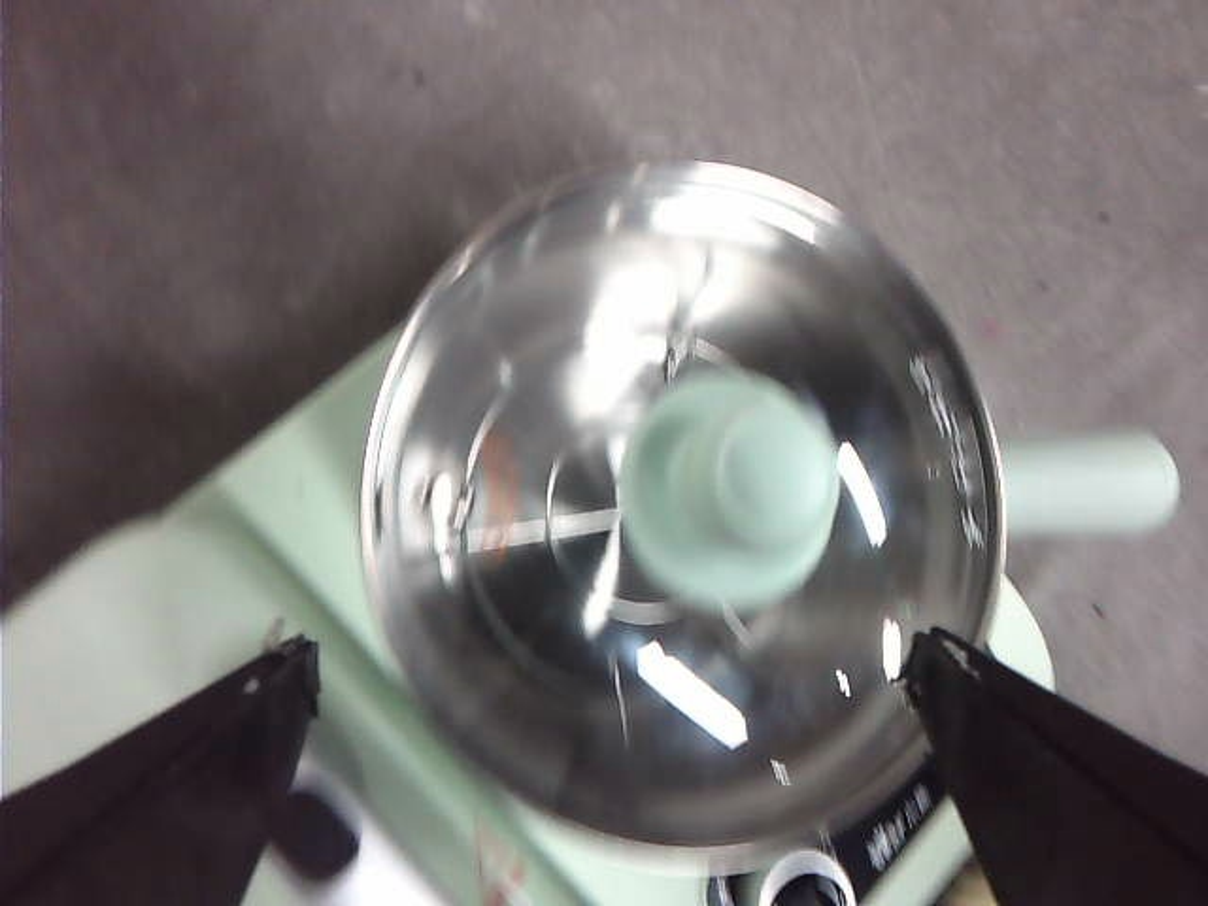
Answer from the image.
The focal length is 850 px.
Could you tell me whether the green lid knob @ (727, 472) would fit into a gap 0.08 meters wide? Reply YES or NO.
YES.

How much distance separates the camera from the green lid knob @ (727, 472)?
16.1 centimeters.

